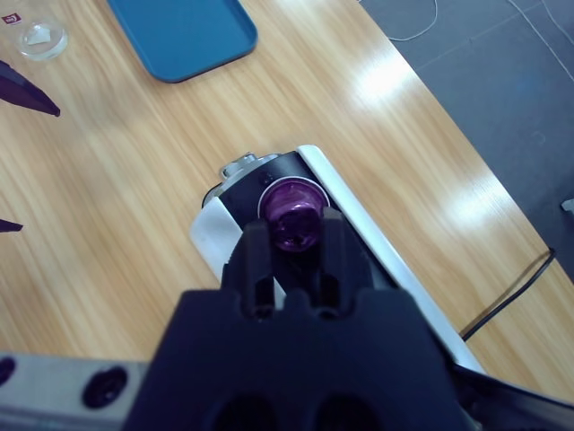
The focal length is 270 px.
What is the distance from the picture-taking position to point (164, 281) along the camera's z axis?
320mm

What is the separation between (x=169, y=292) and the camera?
1.047 ft

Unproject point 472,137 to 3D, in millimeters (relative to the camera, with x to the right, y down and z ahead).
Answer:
(881, -448, 1315)

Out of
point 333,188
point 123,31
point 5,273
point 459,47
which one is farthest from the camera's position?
point 459,47

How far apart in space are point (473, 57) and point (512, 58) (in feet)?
0.896

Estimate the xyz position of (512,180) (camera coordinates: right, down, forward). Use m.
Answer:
(1.084, -0.239, 1.312)

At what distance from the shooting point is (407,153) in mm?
401

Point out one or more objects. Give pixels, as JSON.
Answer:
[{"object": "small purple capsule", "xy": [295, 216]}]

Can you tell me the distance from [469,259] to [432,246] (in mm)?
60

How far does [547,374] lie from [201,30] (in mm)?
710

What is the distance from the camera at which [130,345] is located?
303 millimetres

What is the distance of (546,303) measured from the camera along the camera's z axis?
1.286 feet

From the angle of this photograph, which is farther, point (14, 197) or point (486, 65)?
point (486, 65)

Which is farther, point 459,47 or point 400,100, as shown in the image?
point 459,47

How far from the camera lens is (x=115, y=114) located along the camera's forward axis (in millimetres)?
346

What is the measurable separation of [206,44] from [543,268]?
59.3 cm

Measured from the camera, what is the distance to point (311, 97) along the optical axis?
393 mm

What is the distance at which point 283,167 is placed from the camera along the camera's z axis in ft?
0.468
